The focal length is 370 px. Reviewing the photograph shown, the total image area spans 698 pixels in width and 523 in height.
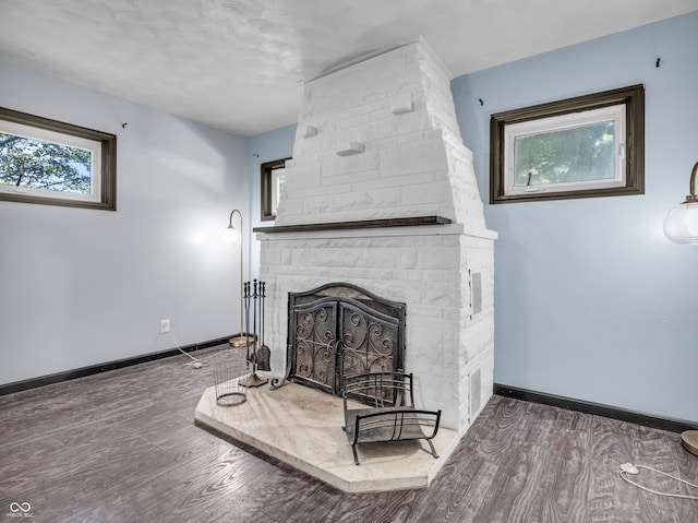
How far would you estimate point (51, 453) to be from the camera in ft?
6.49

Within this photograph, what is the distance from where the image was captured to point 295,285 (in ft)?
9.76

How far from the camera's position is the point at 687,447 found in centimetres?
201

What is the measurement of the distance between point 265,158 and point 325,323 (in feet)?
8.28

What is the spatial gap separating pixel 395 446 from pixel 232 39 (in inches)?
107

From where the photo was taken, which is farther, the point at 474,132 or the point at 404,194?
the point at 474,132

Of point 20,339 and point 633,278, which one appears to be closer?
point 633,278

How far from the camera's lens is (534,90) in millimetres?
2645

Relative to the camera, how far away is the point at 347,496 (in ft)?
5.46

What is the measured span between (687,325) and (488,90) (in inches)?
80.1

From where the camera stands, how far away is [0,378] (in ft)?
9.01

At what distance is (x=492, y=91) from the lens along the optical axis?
2812mm

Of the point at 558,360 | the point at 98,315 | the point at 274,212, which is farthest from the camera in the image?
the point at 274,212

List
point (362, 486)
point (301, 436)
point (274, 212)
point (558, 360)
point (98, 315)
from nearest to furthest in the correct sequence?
point (362, 486) → point (301, 436) → point (558, 360) → point (98, 315) → point (274, 212)

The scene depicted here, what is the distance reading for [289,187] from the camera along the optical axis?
10.0 ft

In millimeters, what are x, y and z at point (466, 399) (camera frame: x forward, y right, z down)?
(2248, 711, 833)

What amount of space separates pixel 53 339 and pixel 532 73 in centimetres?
421

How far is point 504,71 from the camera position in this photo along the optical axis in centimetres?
276

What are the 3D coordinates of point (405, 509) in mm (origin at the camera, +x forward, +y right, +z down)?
(1578, 239, 1054)

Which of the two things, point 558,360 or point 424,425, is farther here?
point 558,360

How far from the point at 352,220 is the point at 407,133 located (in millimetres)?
680

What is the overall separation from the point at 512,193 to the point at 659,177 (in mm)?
847

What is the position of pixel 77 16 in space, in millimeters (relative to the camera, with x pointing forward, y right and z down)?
(2244, -1640, -1479)
